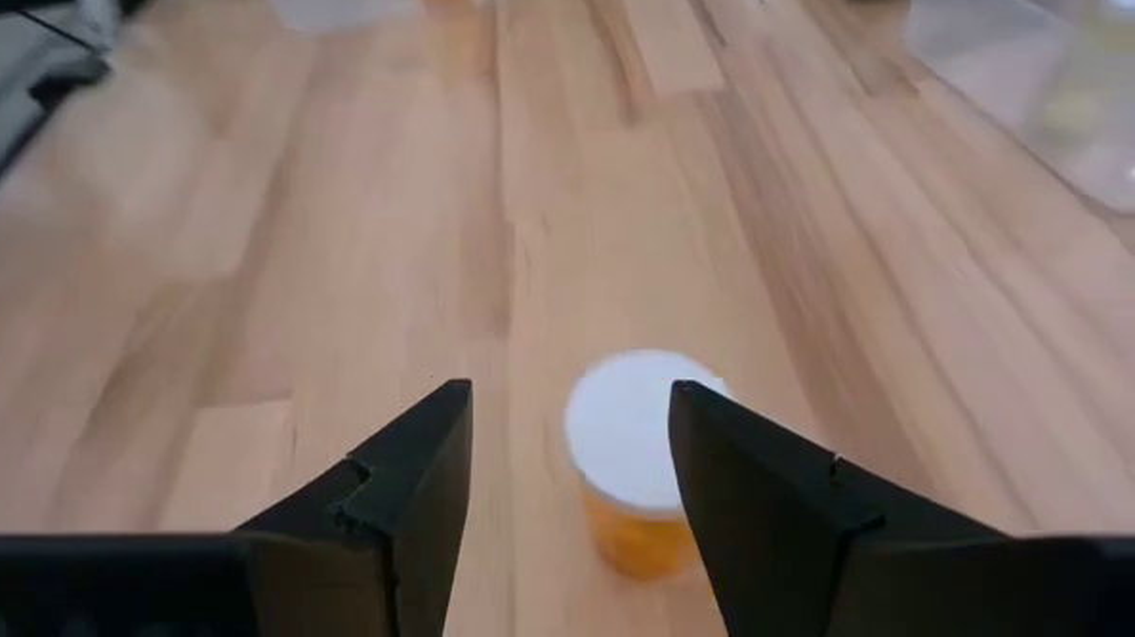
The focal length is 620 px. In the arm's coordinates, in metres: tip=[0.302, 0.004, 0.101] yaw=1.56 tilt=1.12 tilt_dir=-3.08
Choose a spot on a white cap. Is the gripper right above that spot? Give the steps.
White cap: pixel (620, 397)
Where the gripper would land: (606, 609)
Offset right in the image ≈ 0.009 m
Offset up in the image ≈ 0.034 m
Image right, in the arm's axes = (cos(yaw), sin(yaw)) = (cos(1.56), sin(1.56)) = (0.011, 1.000)
Image up, in the arm's axes = (-sin(yaw), cos(yaw)) = (-1.000, 0.011)
Move = offset right · image right + offset up · image up = 0.009 · (0.011, 1.000) + 0.034 · (-1.000, 0.011) = (-0.034, 0.009) m
Target = tip + move = (0.302, 0.004) + (-0.034, 0.009) = (0.268, 0.013) m
Distance to move = √((-0.034)² + 0.009²) = 0.035 m
Lined up (within 0.02 m)? 0.035 ≥ 0.02, so no
